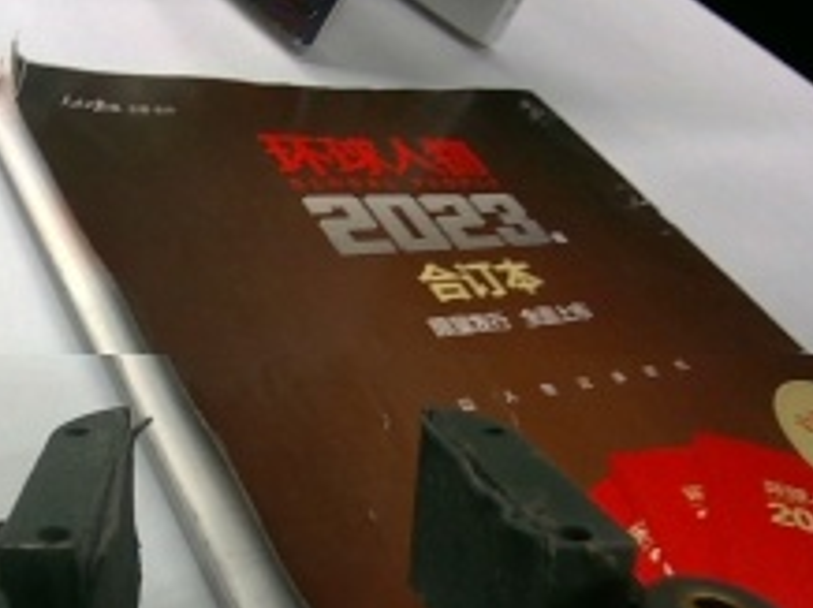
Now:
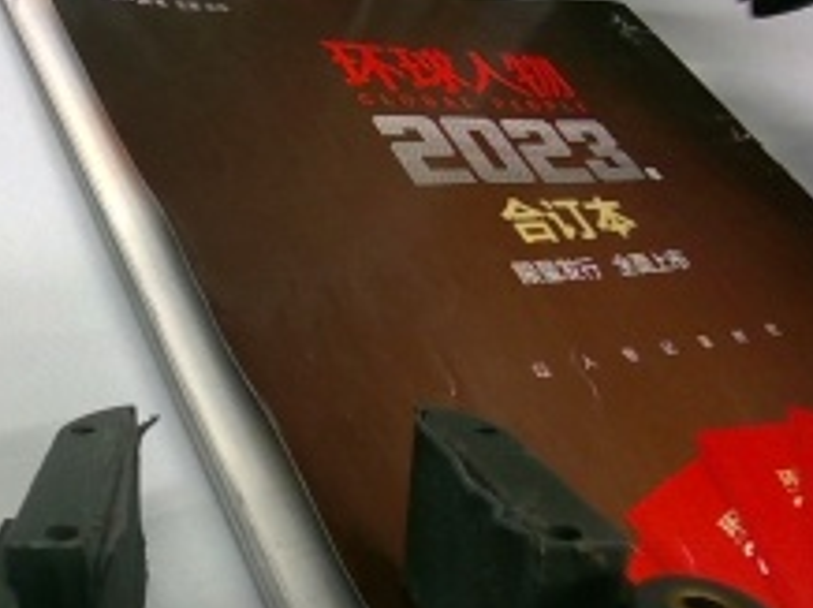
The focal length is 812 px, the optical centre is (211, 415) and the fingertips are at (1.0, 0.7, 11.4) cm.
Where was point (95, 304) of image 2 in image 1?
[63, 361]
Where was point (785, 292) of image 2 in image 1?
[682, 335]
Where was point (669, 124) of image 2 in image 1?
[573, 195]
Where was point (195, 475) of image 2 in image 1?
[157, 497]
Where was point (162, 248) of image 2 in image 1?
[118, 315]
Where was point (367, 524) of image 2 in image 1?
[315, 537]
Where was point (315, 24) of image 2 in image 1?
[254, 121]
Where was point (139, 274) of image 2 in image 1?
[99, 337]
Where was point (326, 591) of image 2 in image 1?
[272, 594]
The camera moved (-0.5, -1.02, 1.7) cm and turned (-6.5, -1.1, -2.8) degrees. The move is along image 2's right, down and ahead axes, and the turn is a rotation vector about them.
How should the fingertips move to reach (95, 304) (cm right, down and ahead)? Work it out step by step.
In image 1: (63, 361)
Lens distortion: small
Without the rotation = (63, 361) rotated by (6.5, 1.1, 2.8) degrees = (82, 261)
Disparity in y = 261 - 304 = -43 px
Pixels from centre = 261 - 415 = -154 px
Depth = (focal length · move down - pixels from centre · move ahead) / disparity = (812 · (-1.02) - (-154) · 1.7) / (-43) = (-828.24 - (-261.8)) / (-43) = -566.44 / (-43) = 13.2 cm
Right of the camera = (x - centre x) · depth / focal length = (95 - 211) · 13.2 / 812 = -1.9 cm
Down from the camera = (y - centre y) · depth / focal length = (304 - 415) · 13.2 / 812 = -1.8 cm
Offset = (right, down, depth) - fingertips = (-1.9, -1.8, 13.2) - (1.0, 0.7, 11.4) = (-2.9, -2.5, 1.8) cm
Is that point where the fingertips would close? no
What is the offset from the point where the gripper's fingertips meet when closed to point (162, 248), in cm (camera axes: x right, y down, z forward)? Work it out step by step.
In image 1: (118, 315)
Lens distortion: small
Without the rotation = (118, 315) rotated by (6.5, 1.1, 2.8) degrees = (139, 216)
Disparity in y = 216 - 248 = -32 px
Pixels from centre = 216 - 415 = -199 px
Depth = (focal length · move down - pixels from centre · move ahead) / disparity = (812 · (-1.02) - (-199) · 1.7) / (-32) = (-828.24 - (-338.3)) / (-32) = -489.94 / (-32) = 15.3 cm
Right of the camera = (x - centre x) · depth / focal length = (162 - 211) · 15.3 / 812 = -0.9 cm
Down from the camera = (y - centre y) · depth / focal length = (248 - 415) · 15.3 / 812 = -3.1 cm
Offset = (right, down, depth) - fingertips = (-0.9, -3.1, 15.3) - (1.0, 0.7, 11.4) = (-1.9, -3.8, 3.9) cm
Is that point where the fingertips would close? no
